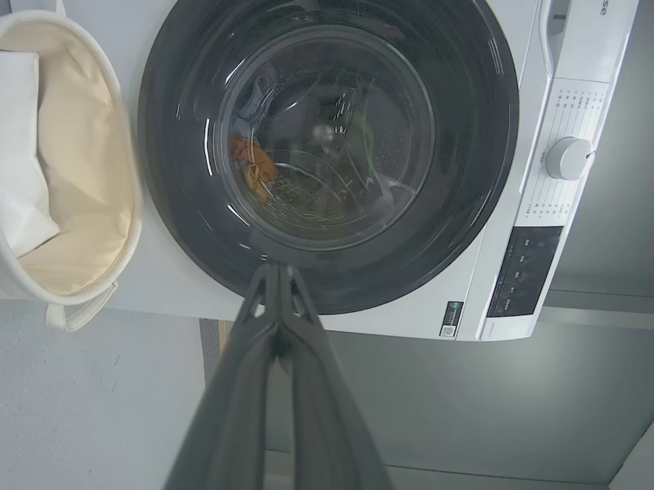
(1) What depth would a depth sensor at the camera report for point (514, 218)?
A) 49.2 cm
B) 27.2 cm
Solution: A
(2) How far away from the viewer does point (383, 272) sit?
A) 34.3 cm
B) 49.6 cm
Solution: B
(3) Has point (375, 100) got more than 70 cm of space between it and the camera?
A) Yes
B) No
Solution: B
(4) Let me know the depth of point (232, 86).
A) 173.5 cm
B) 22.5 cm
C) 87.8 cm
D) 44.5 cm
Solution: D
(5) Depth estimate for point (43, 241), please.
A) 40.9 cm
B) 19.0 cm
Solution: A
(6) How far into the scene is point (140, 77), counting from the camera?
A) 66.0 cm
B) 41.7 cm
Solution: B
